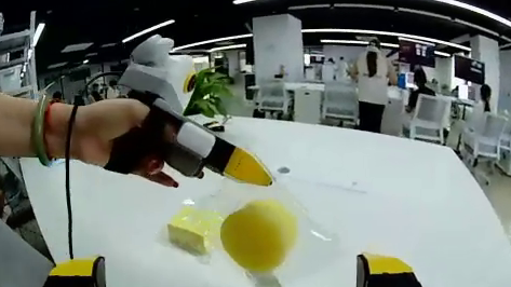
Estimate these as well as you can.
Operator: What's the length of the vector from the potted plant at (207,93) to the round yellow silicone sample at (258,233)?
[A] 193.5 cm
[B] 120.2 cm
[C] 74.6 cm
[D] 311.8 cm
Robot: [C]
